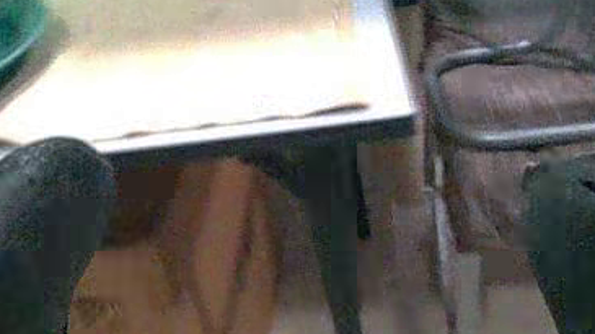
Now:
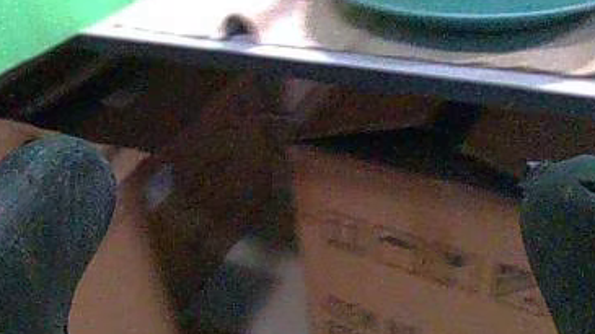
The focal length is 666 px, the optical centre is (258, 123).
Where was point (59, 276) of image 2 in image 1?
on the gripper
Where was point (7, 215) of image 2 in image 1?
on the gripper
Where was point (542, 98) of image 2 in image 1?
out of view
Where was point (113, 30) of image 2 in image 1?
out of view
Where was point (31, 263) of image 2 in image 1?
on the gripper
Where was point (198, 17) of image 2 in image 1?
out of view
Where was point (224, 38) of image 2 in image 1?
out of view
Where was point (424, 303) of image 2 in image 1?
out of view
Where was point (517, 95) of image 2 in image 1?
out of view
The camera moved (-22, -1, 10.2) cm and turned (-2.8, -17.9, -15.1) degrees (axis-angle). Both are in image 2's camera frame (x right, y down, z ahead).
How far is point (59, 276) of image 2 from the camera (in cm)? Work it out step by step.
In image 1: it moves with the camera, so can't triangulate
Estimated depth ~ 8.3 cm
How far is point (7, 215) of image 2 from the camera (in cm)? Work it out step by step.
In image 1: it moves with the camera, so can't triangulate
Estimated depth ~ 7.3 cm
